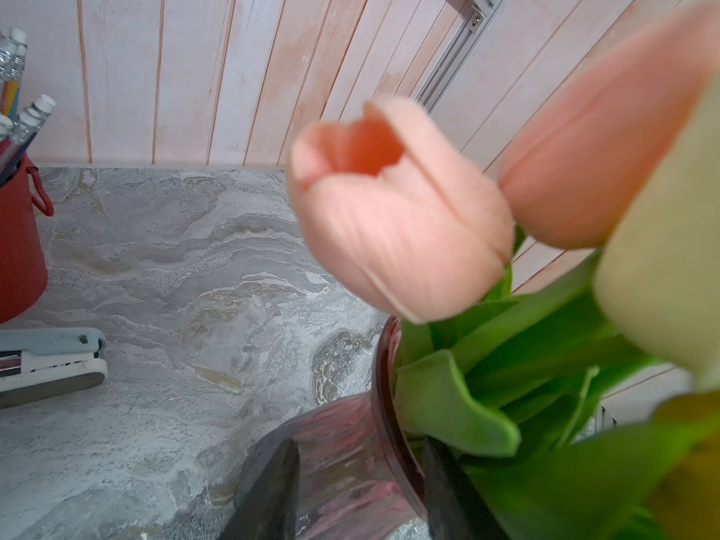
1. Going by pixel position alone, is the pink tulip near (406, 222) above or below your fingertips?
Above.
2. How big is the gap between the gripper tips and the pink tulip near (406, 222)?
~73 millimeters.
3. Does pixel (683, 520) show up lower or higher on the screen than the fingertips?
Lower.
